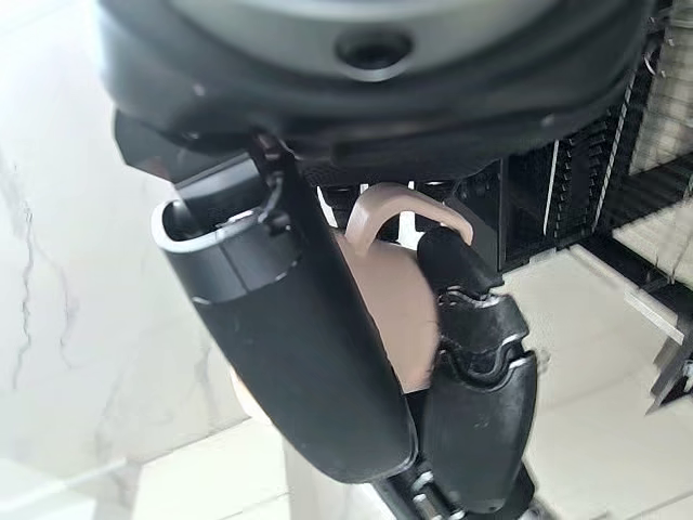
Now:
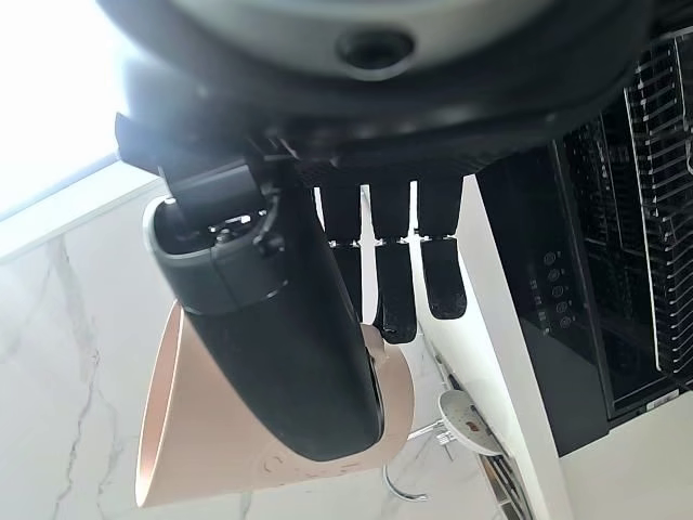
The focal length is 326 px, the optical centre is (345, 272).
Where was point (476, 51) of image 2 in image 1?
on the gripper
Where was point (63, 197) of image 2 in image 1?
out of view
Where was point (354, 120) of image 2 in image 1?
on the gripper
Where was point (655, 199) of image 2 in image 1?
hidden
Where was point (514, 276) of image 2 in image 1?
hidden
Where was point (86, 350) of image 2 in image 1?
[16, 209]
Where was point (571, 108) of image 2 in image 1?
on the gripper
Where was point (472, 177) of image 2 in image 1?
hidden
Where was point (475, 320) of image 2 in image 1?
hidden
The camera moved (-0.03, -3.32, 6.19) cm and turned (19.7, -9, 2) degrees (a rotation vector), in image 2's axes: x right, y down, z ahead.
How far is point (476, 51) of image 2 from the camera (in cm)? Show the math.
Match in image 1: it moves with the camera, so can't triangulate
Depth ≈ 4.2 cm
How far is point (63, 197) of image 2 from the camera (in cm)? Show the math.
Match in image 1: out of view, so can't triangulate
Depth ≈ 78.7 cm
